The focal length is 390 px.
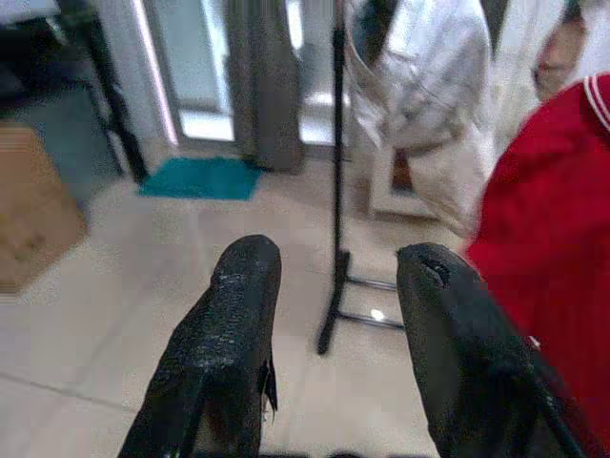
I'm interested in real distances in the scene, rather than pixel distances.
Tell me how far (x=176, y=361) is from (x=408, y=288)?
5.1cm

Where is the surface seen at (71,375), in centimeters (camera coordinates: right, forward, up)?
(-57.2, 92.9, -35.5)

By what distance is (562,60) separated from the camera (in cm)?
71.0

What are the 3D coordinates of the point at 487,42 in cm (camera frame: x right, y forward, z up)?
(25.5, 55.2, 26.4)

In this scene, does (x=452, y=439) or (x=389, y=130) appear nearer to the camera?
(x=452, y=439)

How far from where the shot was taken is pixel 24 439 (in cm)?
82.6

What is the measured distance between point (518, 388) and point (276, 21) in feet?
4.551

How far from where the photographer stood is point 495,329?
0.064 meters

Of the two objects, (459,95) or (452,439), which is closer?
(452,439)

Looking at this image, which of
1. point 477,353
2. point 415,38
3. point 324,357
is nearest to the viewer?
point 477,353

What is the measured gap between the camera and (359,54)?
671 mm

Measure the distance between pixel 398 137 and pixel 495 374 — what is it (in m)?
0.687

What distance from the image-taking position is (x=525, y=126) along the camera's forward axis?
0.360 meters

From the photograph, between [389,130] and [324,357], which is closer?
[389,130]

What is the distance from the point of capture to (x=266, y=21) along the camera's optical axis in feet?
4.094

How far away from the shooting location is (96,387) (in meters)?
0.905

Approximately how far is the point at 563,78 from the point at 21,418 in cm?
131.6

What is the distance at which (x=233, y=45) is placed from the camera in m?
1.322

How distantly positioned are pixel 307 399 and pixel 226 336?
883mm

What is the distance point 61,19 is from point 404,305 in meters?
1.512

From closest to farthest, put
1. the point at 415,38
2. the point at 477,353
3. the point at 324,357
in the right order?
the point at 477,353, the point at 415,38, the point at 324,357

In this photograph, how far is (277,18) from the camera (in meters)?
1.250

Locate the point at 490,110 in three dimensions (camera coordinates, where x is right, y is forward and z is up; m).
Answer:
(0.283, 0.603, 0.183)
